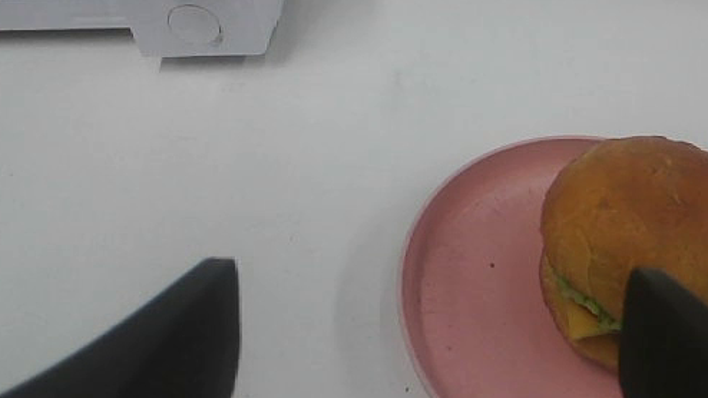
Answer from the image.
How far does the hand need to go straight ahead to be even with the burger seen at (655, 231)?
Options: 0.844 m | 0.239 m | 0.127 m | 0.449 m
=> 0.127 m
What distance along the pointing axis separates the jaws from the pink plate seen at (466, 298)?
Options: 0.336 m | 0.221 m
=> 0.221 m
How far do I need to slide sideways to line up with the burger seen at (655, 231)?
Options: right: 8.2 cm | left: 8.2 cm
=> right: 8.2 cm
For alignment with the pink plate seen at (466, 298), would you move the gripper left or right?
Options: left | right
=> right
